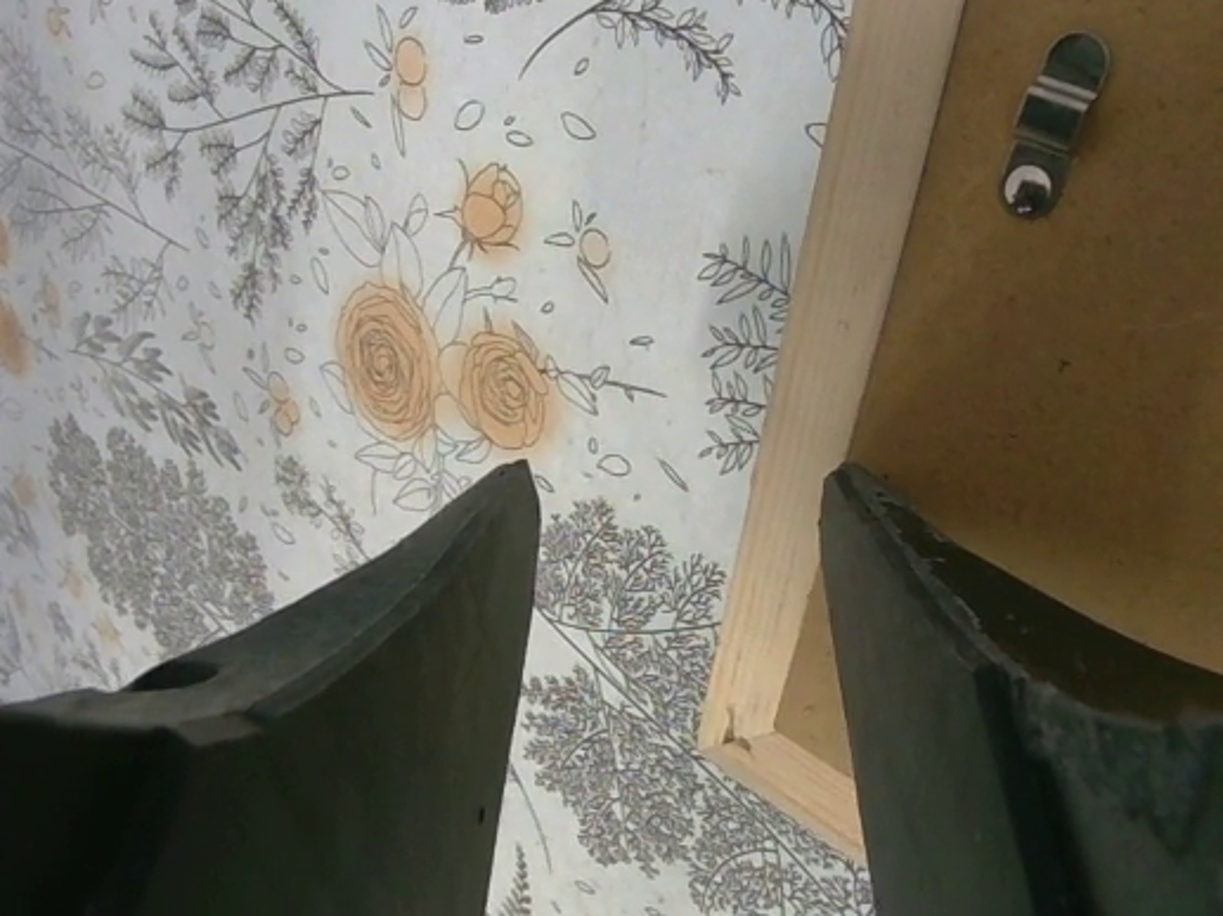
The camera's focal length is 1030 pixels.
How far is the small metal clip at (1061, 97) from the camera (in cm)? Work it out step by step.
Actual span ≈ 2.3 cm
Opposite edges: (1016, 216), (1086, 33)
Span in the image = √((1086 − 1016)² + (216 − 33)²) = 196 px
Depth = focal length × actual span / span in the image = 1030 × 2.3 / 196 = 12.1 cm
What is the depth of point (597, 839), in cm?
23.6
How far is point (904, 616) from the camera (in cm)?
9.4
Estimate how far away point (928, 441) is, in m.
0.14
